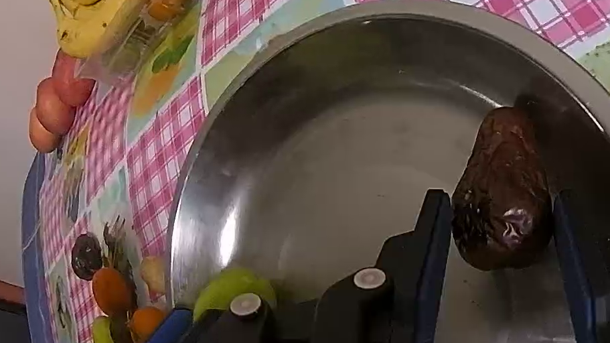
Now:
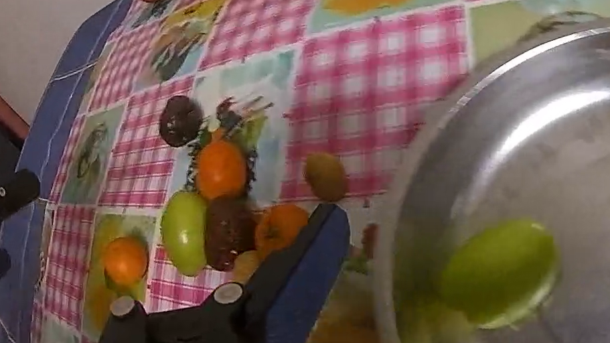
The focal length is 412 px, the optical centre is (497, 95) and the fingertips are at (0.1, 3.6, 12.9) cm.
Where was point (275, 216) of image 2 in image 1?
[133, 322]
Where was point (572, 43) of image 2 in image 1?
[242, 93]
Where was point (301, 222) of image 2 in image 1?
[157, 321]
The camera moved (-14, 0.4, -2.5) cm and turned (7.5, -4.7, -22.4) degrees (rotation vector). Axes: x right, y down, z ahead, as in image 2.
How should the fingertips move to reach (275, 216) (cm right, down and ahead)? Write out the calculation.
Match in image 1: (133, 322)
Lens distortion: too large to triangulate
Depth by eye ≈ 17.7 cm
Right of the camera ≈ -11.0 cm
Down from the camera ≈ 6.0 cm
Offset = (right, down, depth) - fingertips = (-11.0, 6.0, 17.7) - (0.1, 3.6, 12.9) = (-11.1, 2.4, 4.8) cm
Would the fingertips close on that exact spot? no
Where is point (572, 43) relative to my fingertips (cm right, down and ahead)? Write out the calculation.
Match in image 1: (242, 93)
Lens distortion: too large to triangulate
Depth by eye ≈ 20.5 cm
Right of the camera = (x - centre x) * depth / focal length = (572 - 497) * 20.5 / 412 = 3.7 cm
Down from the camera = (y - centre y) * depth / focal length = (43 - 95) * 20.5 / 412 = -2.6 cm
Offset = (right, down, depth) - fingertips = (3.7, -2.6, 20.5) - (0.1, 3.6, 12.9) = (3.6, -6.2, 7.6) cm
Would the fingertips close on that exact spot? no
